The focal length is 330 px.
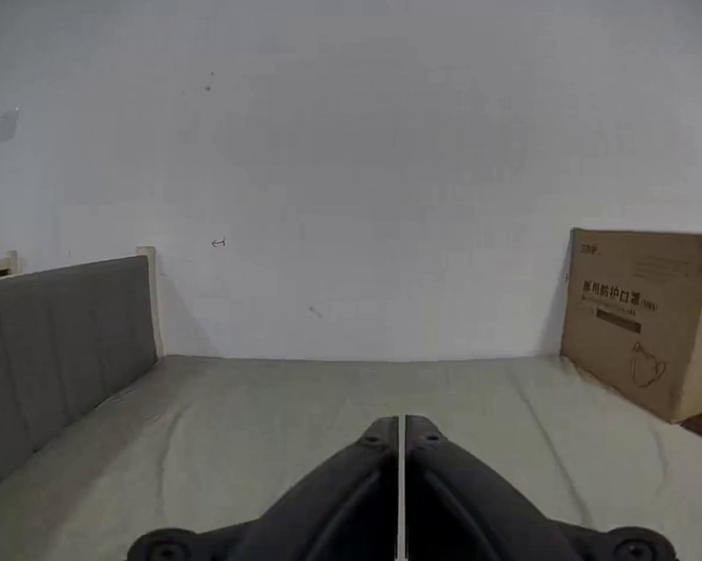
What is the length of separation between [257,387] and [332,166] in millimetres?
706

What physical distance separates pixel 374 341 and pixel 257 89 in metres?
0.949

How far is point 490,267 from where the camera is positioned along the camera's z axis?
1075 mm

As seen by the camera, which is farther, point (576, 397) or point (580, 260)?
point (580, 260)

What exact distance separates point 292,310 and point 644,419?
1.095 m

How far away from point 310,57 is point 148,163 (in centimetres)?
67.3

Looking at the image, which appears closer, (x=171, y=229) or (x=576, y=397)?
(x=576, y=397)

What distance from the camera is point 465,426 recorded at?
675mm

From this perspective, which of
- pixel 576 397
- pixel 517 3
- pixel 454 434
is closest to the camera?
pixel 454 434

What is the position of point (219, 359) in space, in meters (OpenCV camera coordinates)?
(-0.459, 0.267, 1.090)

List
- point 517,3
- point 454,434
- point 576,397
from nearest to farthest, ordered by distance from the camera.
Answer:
point 454,434
point 576,397
point 517,3

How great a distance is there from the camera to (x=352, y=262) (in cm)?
107.8

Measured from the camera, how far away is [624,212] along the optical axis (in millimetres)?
1033

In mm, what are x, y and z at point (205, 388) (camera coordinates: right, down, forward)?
(-416, 298, 868)

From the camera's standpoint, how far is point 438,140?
1017 millimetres

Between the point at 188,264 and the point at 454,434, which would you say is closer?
the point at 454,434

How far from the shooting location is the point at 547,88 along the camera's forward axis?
3.182 feet

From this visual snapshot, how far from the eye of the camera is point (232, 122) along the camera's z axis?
40.02 inches

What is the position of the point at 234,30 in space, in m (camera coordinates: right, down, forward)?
(-0.458, -0.900, 0.964)

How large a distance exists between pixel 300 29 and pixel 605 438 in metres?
1.510

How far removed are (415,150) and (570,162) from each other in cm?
60.3

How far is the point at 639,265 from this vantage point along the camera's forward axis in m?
0.710

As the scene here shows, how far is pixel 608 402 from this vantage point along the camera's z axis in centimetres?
68.9
